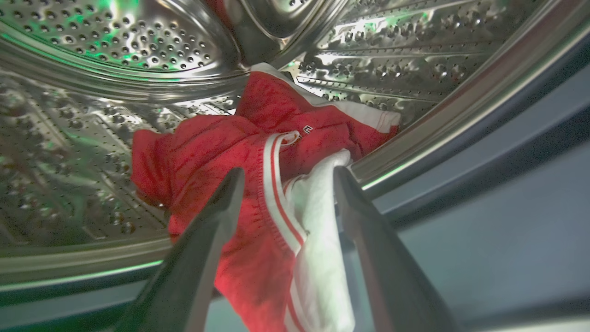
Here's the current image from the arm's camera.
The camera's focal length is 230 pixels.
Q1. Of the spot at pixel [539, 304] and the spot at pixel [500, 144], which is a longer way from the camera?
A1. spot at pixel [500, 144]

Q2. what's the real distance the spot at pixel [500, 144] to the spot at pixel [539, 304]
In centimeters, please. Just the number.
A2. 6.9

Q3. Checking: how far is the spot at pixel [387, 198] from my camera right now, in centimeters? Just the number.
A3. 14.4

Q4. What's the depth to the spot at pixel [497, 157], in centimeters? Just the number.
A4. 10.6

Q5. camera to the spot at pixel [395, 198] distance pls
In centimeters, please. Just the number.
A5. 14.1

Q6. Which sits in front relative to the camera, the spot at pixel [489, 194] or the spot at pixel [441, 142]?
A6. spot at pixel [489, 194]

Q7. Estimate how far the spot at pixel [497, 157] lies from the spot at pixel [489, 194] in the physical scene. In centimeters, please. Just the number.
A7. 1.8

